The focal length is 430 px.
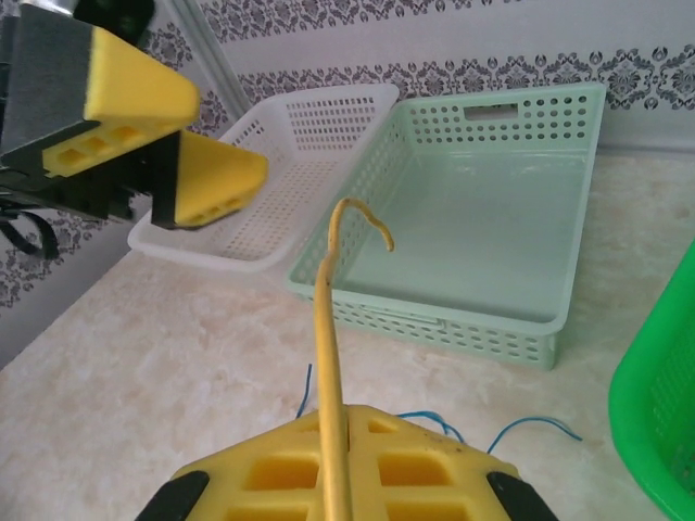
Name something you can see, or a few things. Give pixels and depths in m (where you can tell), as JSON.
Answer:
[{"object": "mint basket", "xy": [456, 326], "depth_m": 0.353}, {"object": "yellow cable", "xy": [326, 348]}]

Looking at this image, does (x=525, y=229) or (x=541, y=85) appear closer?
(x=525, y=229)

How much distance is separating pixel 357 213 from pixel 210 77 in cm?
52.8

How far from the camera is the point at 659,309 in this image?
26.1cm

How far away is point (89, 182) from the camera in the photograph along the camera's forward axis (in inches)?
8.14

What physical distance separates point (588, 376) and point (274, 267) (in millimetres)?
289

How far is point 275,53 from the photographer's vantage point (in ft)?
2.449

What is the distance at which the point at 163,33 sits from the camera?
2.476 feet

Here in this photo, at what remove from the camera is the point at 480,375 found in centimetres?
37.6

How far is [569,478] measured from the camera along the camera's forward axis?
0.303 m

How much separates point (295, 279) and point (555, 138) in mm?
364

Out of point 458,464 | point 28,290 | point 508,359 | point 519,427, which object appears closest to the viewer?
point 458,464

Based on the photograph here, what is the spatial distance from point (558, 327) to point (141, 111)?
0.914 ft

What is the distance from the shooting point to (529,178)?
517 millimetres

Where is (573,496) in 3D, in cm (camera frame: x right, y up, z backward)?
(15.8, -16.1, -29.5)

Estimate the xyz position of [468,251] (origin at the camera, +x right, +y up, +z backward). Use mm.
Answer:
(134, 15, -474)

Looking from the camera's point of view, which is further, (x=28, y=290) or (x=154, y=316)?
(x=28, y=290)

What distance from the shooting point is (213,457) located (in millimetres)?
69
